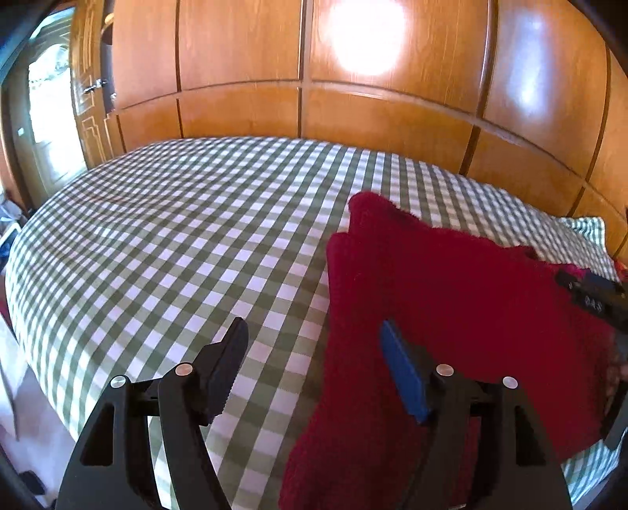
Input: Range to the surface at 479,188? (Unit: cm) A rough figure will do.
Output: Around 38cm.
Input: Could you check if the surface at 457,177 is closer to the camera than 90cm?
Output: Yep.
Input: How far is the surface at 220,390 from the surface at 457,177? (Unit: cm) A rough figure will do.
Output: Around 51cm.
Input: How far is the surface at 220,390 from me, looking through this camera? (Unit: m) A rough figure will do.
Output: Around 0.07m.
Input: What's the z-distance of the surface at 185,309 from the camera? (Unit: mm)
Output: Around 180mm.
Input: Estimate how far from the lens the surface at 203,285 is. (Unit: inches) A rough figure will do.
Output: Around 8in.
